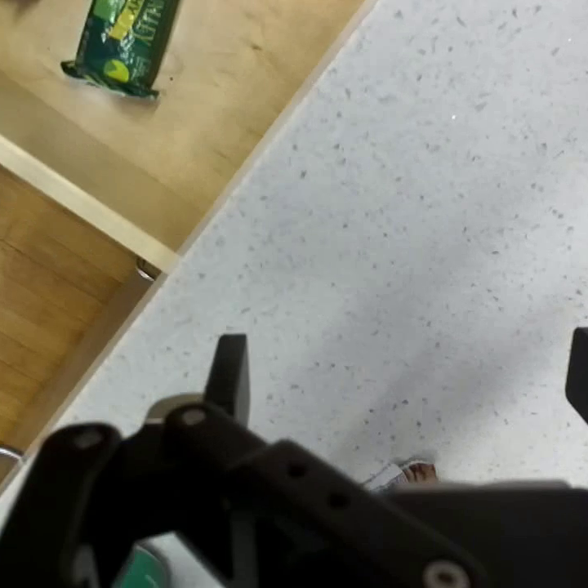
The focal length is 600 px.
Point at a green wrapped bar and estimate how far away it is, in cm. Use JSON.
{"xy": [126, 42], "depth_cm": 32.7}
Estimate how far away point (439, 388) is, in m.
0.273
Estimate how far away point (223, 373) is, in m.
0.136
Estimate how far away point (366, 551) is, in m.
0.073
